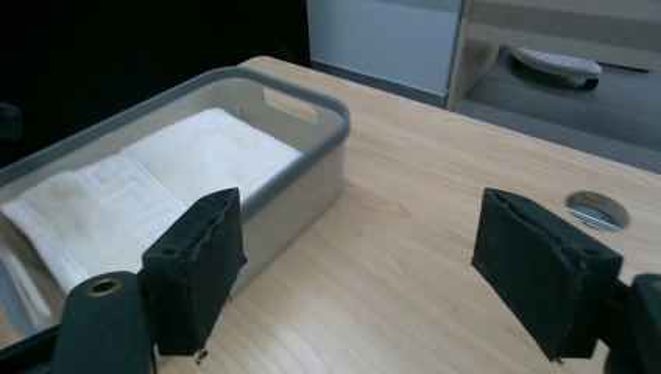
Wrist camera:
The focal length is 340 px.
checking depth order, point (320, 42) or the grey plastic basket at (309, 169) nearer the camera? grey plastic basket at (309, 169)
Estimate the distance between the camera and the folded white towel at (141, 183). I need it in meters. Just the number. 0.292
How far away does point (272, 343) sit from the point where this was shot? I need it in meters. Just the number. 0.242
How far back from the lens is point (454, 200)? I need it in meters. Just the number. 0.328
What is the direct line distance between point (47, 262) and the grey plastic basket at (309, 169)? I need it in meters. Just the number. 0.203
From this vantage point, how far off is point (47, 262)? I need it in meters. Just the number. 0.245
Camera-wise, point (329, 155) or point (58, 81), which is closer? point (329, 155)
